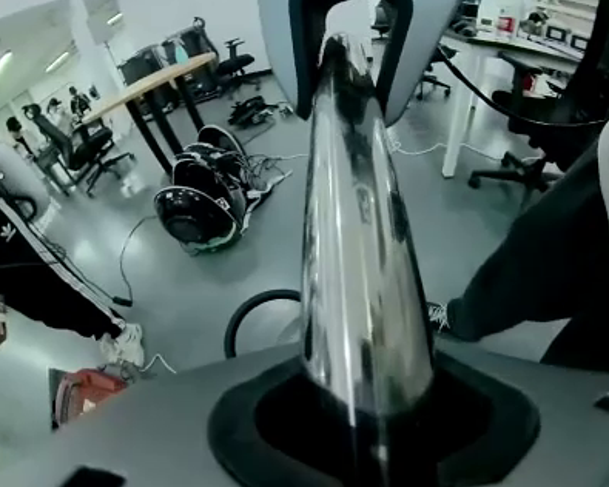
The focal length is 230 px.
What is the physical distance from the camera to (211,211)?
3.369 feet

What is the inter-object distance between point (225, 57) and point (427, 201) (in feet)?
11.537

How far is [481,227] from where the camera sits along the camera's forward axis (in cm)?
91.0

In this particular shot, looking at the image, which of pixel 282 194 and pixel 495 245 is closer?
pixel 495 245

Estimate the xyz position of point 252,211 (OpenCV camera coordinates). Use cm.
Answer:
(-30.3, -17.8, 135.9)

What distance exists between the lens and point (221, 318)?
1.007 metres

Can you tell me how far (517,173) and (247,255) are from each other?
147.0cm

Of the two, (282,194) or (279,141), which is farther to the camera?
(279,141)

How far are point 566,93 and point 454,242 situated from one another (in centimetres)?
77.1

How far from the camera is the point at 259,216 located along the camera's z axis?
132.2 centimetres

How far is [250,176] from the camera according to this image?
52.52 inches

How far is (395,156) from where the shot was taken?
1.380 meters

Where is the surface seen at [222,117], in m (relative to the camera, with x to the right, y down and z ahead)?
(-0.985, -1.391, 2.477)

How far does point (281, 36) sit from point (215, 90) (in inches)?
150.55

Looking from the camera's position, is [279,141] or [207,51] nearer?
[279,141]

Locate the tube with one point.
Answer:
[358,218]

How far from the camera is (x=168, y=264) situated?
4.187ft

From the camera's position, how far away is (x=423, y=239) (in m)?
0.965
